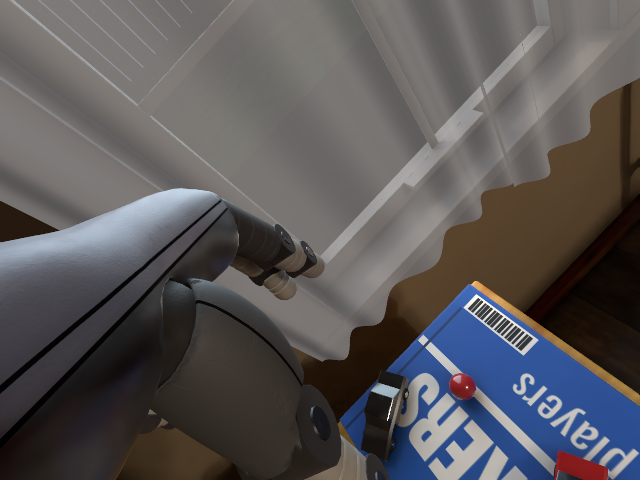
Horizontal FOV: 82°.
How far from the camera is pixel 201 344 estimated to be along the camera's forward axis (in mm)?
72

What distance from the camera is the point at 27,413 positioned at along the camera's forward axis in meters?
0.043

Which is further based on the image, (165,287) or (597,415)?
(597,415)

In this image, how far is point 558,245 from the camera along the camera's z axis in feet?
2.604

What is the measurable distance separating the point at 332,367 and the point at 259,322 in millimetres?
560

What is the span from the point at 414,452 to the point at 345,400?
14.75 inches

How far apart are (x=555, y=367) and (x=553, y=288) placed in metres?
0.675

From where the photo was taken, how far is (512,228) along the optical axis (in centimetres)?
67.1

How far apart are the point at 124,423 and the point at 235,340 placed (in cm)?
2.4

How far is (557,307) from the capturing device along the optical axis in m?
0.917

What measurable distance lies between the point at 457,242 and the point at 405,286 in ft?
0.372

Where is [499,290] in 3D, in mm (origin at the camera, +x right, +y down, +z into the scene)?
(369, 104, 762)

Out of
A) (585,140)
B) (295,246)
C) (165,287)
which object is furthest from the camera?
(585,140)

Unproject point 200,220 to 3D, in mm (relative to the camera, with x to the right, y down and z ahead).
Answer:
(-32, -5, 100)

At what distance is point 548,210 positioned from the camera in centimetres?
70.2

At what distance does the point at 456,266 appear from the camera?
64.2 centimetres

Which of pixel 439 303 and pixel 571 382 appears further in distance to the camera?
pixel 439 303

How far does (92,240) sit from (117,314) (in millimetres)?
17

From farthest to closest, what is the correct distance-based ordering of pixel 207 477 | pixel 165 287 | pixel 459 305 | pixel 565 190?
pixel 565 190 > pixel 207 477 > pixel 459 305 > pixel 165 287

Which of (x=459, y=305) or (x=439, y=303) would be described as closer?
(x=459, y=305)

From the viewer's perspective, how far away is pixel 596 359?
822 millimetres

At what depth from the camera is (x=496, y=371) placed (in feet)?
1.040

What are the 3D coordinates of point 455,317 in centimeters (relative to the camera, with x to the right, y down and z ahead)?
(13.2, 7.5, 36.1)
